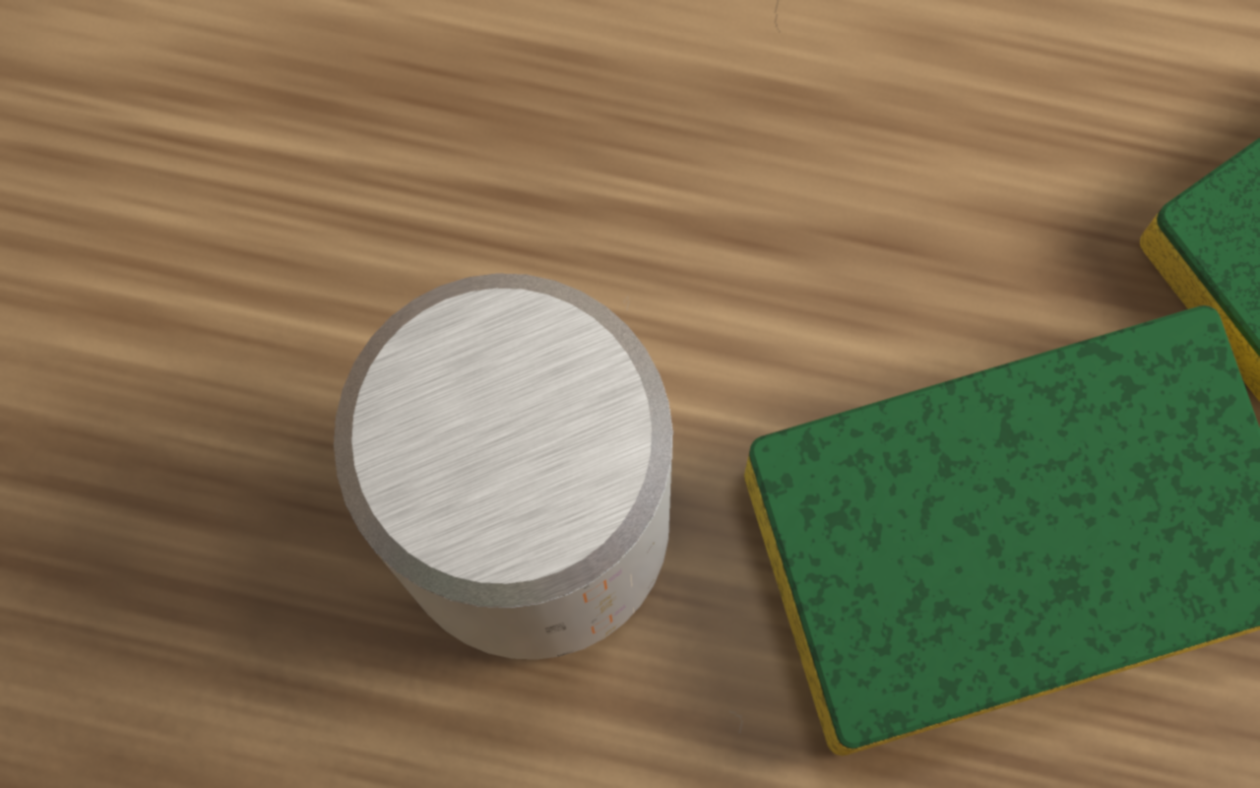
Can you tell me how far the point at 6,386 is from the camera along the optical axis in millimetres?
607

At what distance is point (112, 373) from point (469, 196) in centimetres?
9.8

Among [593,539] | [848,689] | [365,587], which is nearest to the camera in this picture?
[593,539]

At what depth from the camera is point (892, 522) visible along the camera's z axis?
1.839 ft

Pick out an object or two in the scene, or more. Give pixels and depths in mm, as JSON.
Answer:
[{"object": "can", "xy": [510, 462], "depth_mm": 478}]

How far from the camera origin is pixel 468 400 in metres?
0.48

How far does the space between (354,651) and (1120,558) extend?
7.14 inches

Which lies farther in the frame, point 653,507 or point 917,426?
point 917,426

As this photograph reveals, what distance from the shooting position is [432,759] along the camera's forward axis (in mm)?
588

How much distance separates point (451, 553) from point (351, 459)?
1.05 inches

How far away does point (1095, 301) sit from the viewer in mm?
608

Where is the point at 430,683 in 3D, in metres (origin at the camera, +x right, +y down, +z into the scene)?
(-0.048, 0.069, 0.592)

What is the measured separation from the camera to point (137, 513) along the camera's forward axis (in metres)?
0.60

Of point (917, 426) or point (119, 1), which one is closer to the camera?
point (917, 426)

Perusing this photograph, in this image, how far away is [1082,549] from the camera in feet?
1.83

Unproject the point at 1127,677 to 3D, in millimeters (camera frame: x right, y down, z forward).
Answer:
(118, 67, 590)

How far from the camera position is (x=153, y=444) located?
0.60m

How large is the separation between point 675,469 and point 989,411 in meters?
0.08
